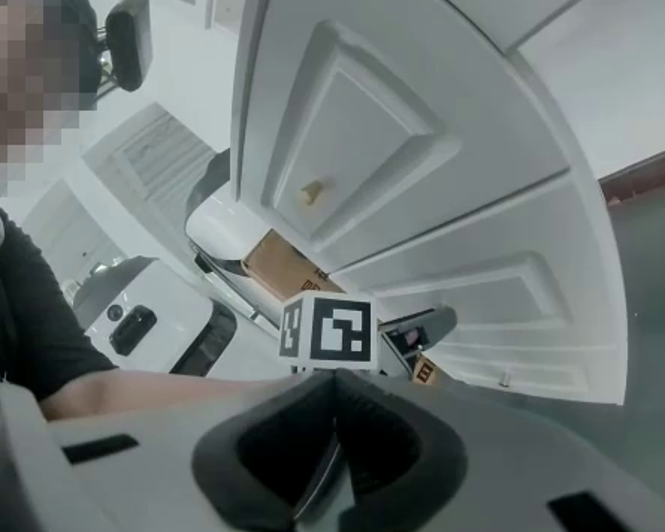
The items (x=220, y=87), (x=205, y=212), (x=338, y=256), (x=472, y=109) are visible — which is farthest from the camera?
(x=220, y=87)

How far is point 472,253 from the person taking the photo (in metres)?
0.19

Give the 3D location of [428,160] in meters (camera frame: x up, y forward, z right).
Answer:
(0.076, 0.147, 0.069)

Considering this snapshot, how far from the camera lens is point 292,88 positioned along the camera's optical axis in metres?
0.16

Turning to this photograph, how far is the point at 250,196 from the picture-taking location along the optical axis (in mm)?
354

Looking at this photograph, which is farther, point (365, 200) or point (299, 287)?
point (299, 287)

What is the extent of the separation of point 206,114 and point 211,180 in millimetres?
881

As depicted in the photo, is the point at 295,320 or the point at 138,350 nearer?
the point at 295,320

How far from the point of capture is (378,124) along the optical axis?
14.6 cm

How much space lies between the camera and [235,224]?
77.4cm

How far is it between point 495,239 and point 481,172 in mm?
62

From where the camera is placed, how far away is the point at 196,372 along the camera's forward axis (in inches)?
23.39

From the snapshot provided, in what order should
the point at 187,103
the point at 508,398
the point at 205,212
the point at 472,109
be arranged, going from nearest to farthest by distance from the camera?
the point at 472,109 < the point at 508,398 < the point at 205,212 < the point at 187,103

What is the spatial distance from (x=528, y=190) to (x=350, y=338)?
0.556 ft

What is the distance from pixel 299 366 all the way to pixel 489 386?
1.702ft

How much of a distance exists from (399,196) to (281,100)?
136 mm

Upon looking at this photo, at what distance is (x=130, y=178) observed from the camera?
74.20 inches

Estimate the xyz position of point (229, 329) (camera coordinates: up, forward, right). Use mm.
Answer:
(-218, 722, -352)

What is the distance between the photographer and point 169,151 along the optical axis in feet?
7.32

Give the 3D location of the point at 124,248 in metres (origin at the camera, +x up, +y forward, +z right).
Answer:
(0.111, 1.198, -1.385)

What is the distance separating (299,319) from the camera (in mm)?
184

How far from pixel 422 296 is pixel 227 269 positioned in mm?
802
